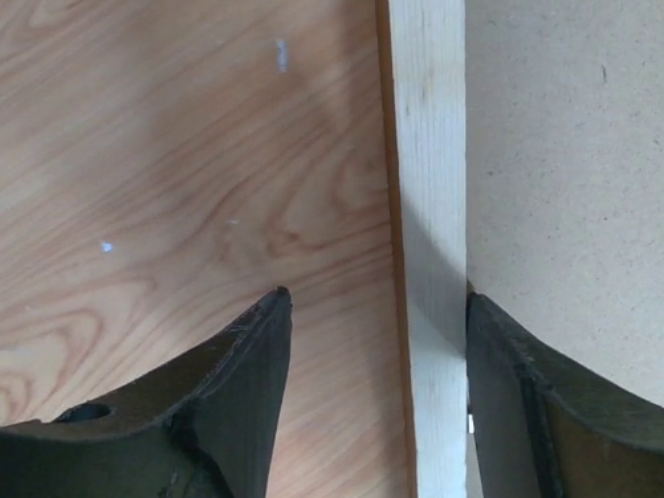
Operator: What's nearer the camera in this picture, the spot at (81, 62) or the spot at (591, 213)?
Robot: The spot at (81, 62)
Operator: Checking: how far is the spot at (506, 260) from my camera right now? In centimeters, please. A rough figure will do.
Robot: Approximately 15 cm
Operator: Tell me how far into the scene the spot at (322, 180) sits, measured from the camera. In centimeters, please. A rough figure will do.
Robot: Approximately 14 cm
Operator: Compute the norm of the vector from the spot at (623, 47) to the spot at (81, 62). In centimeters, please. A rough figure will do.
Robot: Approximately 12 cm
Operator: the depth at the spot at (178, 207)? In centimeters, please. A rough figure will do.
Robot: Approximately 14 cm
Operator: Can you tell how far the spot at (0, 66) is from the camera? In centimeters, please. A rough figure will do.
Robot: Approximately 13 cm
Operator: Checking: how far is the spot at (506, 260) from the spot at (178, 207)? In centimeters, please. A rough figure will do.
Robot: Approximately 9 cm
